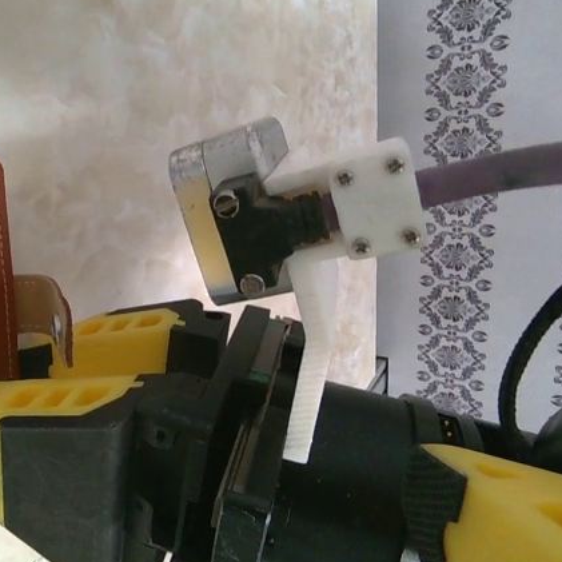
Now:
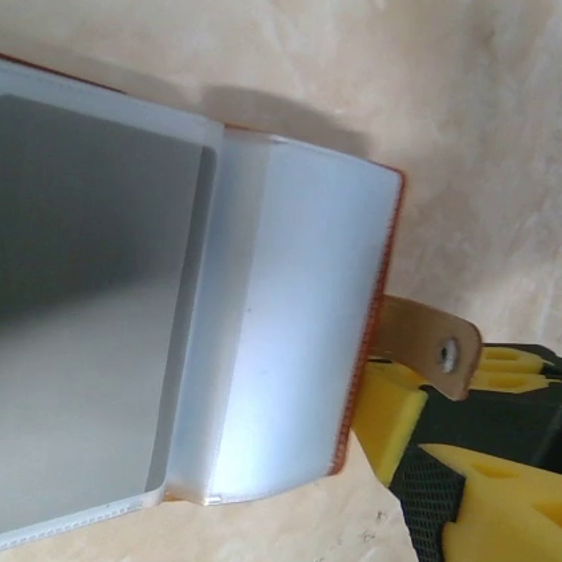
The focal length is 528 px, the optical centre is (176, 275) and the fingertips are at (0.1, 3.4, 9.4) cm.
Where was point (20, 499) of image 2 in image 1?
out of view
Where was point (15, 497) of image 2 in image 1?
out of view
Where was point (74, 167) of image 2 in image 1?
out of view
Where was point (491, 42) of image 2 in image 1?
[114, 0]
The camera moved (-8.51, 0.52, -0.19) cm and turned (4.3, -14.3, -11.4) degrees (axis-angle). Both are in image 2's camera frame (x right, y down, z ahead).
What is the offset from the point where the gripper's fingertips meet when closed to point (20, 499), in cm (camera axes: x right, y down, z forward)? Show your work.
Same point in image 1: out of view, so can't triangulate
Estimated depth ≈ 10.8 cm
Right of the camera = (x - centre x) · depth / focal length = (20 - 176) · 10.8 / 528 = -3.2 cm
Down from the camera = (y - centre y) · depth / focal length = (499 - 275) · 10.8 / 528 = 4.6 cm
Offset = (right, down, depth) - fingertips = (-3.2, 4.6, 10.8) - (0.1, 3.4, 9.4) = (-3.3, 1.2, 1.4) cm
Is that point where the fingertips would close? maybe
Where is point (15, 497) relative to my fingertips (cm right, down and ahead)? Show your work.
Same point in image 1: out of view, so can't triangulate
Estimated depth ≈ 10.7 cm
Right of the camera = (x - centre x) · depth / focal length = (15 - 176) · 10.7 / 528 = -3.3 cm
Down from the camera = (y - centre y) · depth / focal length = (497 - 275) · 10.7 / 528 = 4.5 cm
Offset = (right, down, depth) - fingertips = (-3.3, 4.5, 10.7) - (0.1, 3.4, 9.4) = (-3.4, 1.1, 1.3) cm
Is that point where the fingertips would close? maybe
